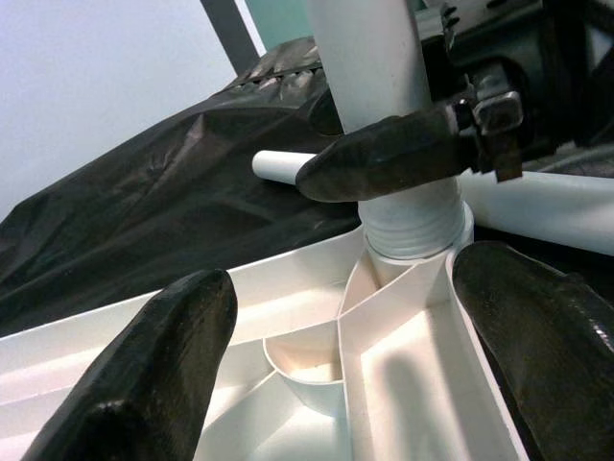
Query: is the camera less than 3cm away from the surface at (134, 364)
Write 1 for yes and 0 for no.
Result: 0
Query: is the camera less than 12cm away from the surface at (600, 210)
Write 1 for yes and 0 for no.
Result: 0
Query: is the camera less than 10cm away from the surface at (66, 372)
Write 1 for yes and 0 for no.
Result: 0
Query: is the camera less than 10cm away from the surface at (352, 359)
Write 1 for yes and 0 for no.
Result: 0
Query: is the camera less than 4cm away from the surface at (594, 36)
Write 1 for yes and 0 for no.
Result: 0
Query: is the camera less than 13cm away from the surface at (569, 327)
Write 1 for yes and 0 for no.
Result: 1
